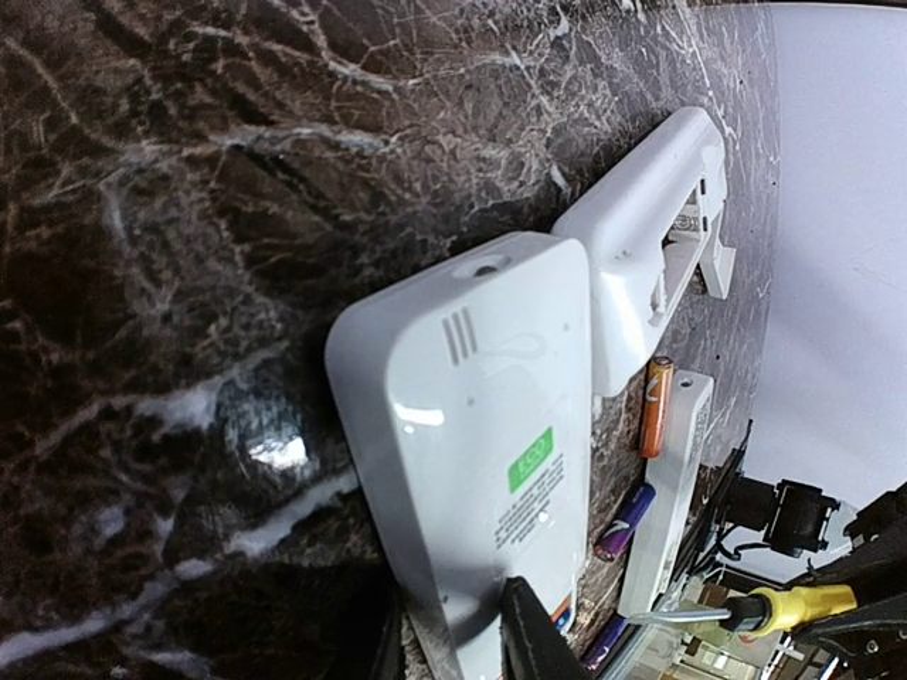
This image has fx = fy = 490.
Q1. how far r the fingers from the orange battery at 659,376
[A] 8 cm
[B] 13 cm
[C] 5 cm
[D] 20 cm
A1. B

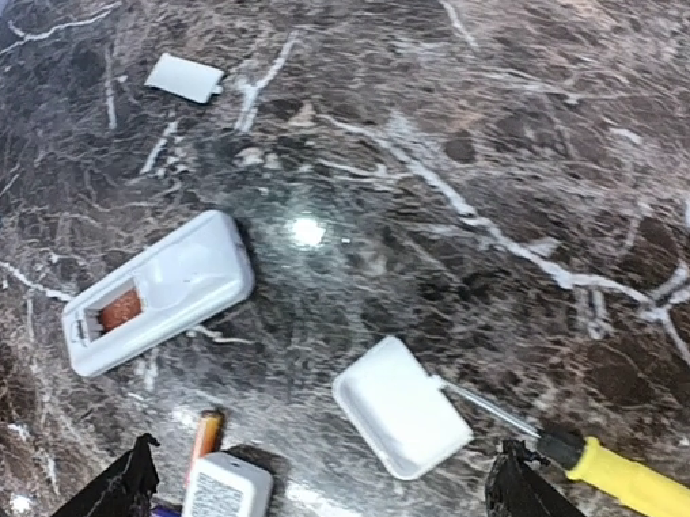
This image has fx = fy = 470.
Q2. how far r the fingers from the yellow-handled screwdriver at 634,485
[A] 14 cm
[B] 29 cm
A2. A

